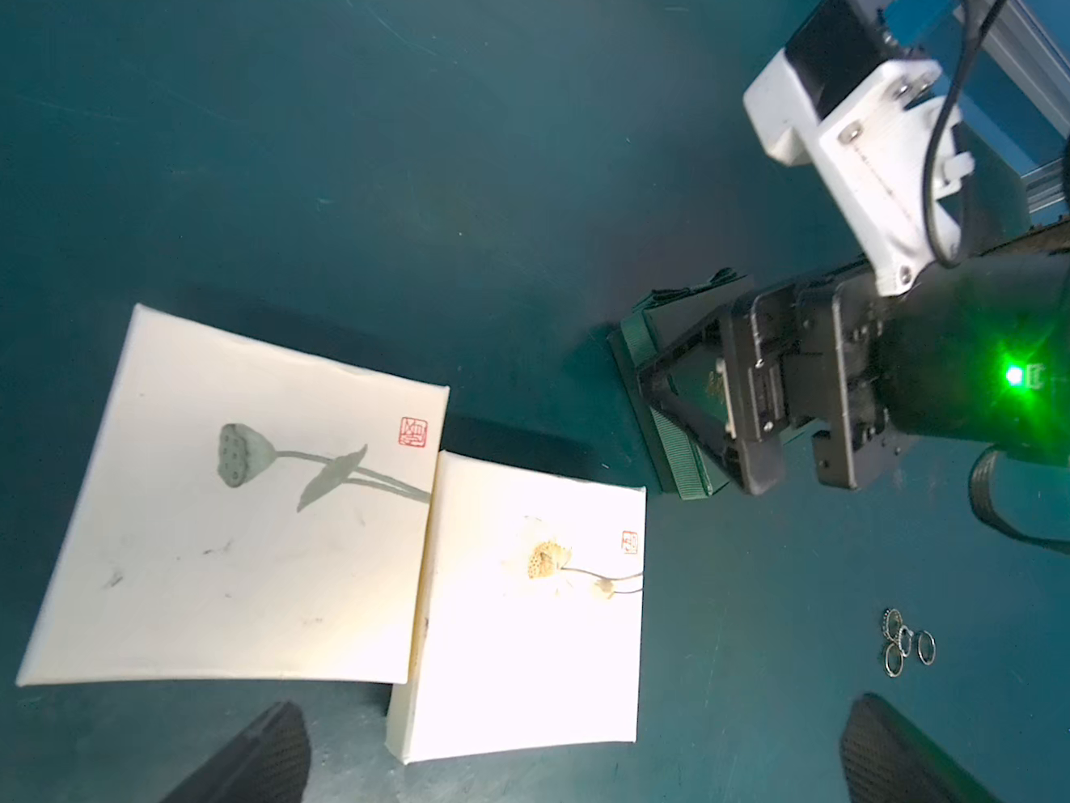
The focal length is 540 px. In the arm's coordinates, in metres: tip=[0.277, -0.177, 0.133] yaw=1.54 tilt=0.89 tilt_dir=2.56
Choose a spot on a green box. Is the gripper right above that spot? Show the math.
Green box: pixel (674, 452)
Spot straight below the gripper: (425, 631)
Offset right in the image ≈ 0.116 m
Offset up in the image ≈ 0.061 m
Image right, in the arm's axes = (cos(yaw), sin(yaw)) = (cos(1.54), sin(1.54)) = (0.031, 1.000)
Image up, in the arm's axes = (-sin(yaw), cos(yaw)) = (-1.000, 0.031)
Move = offset right × image right + offset up × image up = 0.116 × (0.031, 1.000) + 0.061 × (-1.000, 0.031) = (-0.057, 0.118) m
Goal = tip + move = (0.277, -0.177) + (-0.057, 0.118) = (0.220, -0.059) m
Length of the move = √((-0.057)² + 0.118²) = 0.131 m
Lined up (within 0.02 m)? 0.131 ≥ 0.02, so no
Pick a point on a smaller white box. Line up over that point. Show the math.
Smaller white box: pixel (531, 630)
Spot straight below the gripper: (425, 631)
Offset right in the image ≈ 0.036 m
Offset up in the image ≈ -0.003 m
Image right, in the arm's axes = (cos(yaw), sin(yaw)) = (cos(1.54), sin(1.54)) = (0.031, 1.000)
Image up, in the arm's axes = (-sin(yaw), cos(yaw)) = (-1.000, 0.031)
Move = offset right × image right + offset up × image up = 0.036 × (0.031, 1.000) + (-0.003) × (-1.000, 0.031) = (0.004, 0.036) m
Goal = tip + move = (0.277, -0.177) + (0.004, 0.036) = (0.281, -0.141) m
Length of the move = √(0.004² + 0.036²) = 0.036 m
Lined up to begin with (within 0.02 m)? 0.036 ≥ 0.02, so no
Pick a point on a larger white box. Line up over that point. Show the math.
Larger white box: pixel (238, 494)
Spot straight below the gripper: (425, 631)
Offset right in the image ≈ -0.053 m
Offset up in the image ≈ 0.035 m
Image right, in the arm's axes = (cos(yaw), sin(yaw)) = (cos(1.54), sin(1.54)) = (0.031, 1.000)
Image up, in the arm's axes = (-sin(yaw), cos(yaw)) = (-1.000, 0.031)
Move = offset right × image right + offset up × image up = -0.053 × (0.031, 1.000) + 0.035 × (-1.000, 0.031) = (-0.037, -0.052) m
Goal = tip + move = (0.277, -0.177) + (-0.037, -0.052) = (0.240, -0.229) m
Length of the move = √((-0.037)² + (-0.052)²) = 0.064 m
Lined up to begin with (within 0.02 m)? 0.064 ≥ 0.02, so no
